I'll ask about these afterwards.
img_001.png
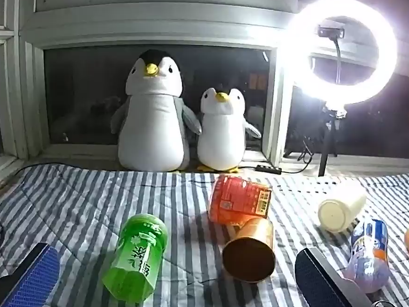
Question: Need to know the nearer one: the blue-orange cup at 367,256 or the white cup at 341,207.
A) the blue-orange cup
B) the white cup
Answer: A

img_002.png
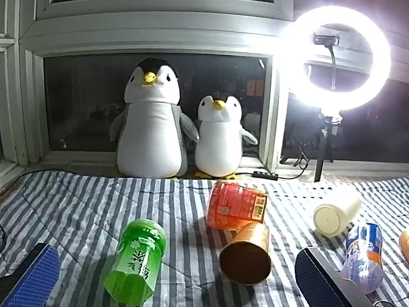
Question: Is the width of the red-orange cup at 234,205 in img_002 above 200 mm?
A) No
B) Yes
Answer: A

